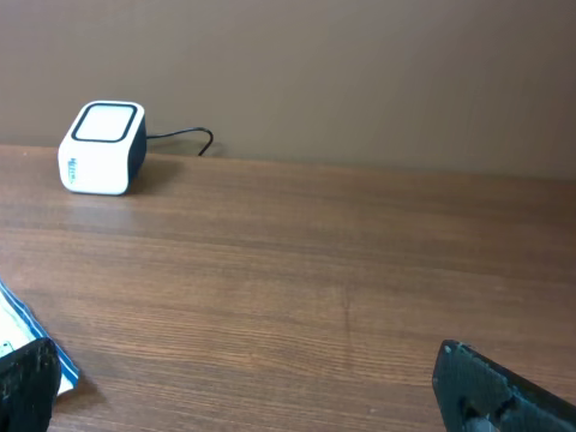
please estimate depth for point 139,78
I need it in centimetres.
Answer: 55.8 cm
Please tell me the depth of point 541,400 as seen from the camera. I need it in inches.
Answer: 2.7 in
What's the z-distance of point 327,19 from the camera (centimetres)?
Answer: 52.3 cm
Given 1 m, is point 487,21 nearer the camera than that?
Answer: yes
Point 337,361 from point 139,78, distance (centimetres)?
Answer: 48.3 cm
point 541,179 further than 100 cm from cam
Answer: no
